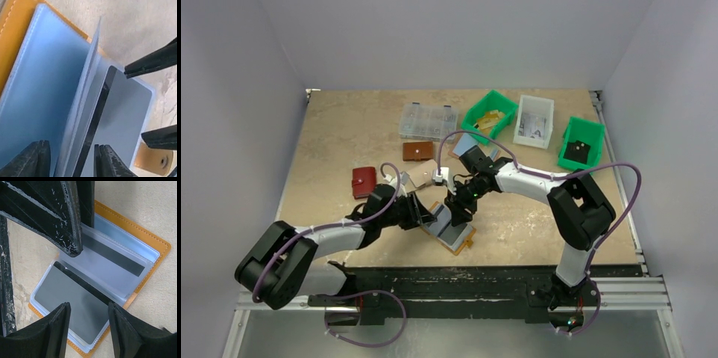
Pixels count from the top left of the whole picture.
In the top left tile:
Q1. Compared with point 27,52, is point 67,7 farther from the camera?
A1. Yes

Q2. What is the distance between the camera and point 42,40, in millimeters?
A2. About 157 millimeters

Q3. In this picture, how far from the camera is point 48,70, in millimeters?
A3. About 162 millimeters

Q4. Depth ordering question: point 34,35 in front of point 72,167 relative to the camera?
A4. Yes

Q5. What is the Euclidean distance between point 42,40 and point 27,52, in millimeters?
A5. About 11 millimeters

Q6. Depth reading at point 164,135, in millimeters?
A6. About 181 millimeters

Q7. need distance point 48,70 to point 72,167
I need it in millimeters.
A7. About 61 millimeters

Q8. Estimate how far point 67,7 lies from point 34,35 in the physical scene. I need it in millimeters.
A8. About 39 millimeters

